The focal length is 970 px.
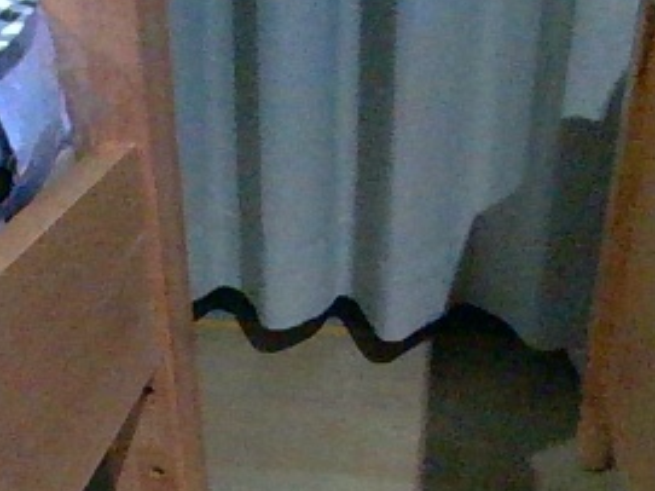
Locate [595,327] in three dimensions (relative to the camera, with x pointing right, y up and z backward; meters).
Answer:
(0.212, -0.065, -0.751)

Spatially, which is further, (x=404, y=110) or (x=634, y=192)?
(x=404, y=110)

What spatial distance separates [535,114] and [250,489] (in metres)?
0.47

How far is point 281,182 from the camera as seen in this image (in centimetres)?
101.7

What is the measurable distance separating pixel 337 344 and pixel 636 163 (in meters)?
0.54

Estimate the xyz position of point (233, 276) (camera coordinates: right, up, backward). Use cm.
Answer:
(-10.9, -3.8, -113.2)

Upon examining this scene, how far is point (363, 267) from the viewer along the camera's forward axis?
3.587 feet

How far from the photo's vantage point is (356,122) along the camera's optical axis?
3.361 feet

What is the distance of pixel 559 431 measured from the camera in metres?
0.98

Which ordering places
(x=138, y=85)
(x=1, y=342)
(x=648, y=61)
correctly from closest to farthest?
1. (x=1, y=342)
2. (x=138, y=85)
3. (x=648, y=61)

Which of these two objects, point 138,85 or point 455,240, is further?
point 455,240

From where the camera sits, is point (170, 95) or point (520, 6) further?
point (520, 6)

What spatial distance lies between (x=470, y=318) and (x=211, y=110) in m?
0.42

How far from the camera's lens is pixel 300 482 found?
2.975 feet

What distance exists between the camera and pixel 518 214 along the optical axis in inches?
40.62

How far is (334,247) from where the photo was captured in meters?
1.10

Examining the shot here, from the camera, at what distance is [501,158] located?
3.377 ft

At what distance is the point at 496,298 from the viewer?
110.1cm

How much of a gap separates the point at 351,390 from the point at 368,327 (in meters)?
0.15

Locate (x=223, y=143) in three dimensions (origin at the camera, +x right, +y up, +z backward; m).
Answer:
(-0.109, 0.105, -1.047)

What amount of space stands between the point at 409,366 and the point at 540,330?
0.16m

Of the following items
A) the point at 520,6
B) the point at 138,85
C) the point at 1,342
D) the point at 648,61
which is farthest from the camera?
the point at 520,6

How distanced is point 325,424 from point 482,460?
17.1 cm
